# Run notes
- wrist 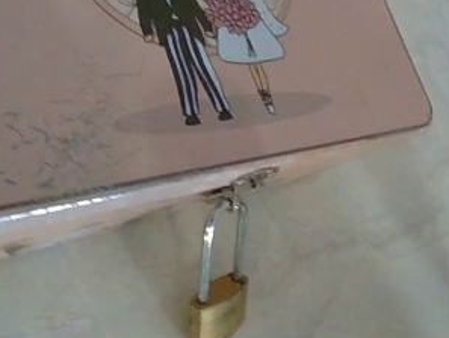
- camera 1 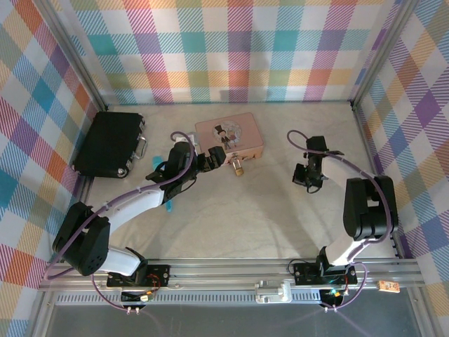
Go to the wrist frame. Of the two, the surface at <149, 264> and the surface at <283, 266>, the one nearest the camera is the surface at <149, 264>.
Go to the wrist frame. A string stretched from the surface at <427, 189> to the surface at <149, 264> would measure 22.8 centimeters.
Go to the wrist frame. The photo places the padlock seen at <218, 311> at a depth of 26.3 centimeters.
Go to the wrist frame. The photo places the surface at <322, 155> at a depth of 25.2 centimeters.
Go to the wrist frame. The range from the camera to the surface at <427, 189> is 41.7 centimeters.
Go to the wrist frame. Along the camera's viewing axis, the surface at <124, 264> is 27.0 centimeters out.
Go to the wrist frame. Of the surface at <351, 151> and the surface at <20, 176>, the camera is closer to the surface at <20, 176>.
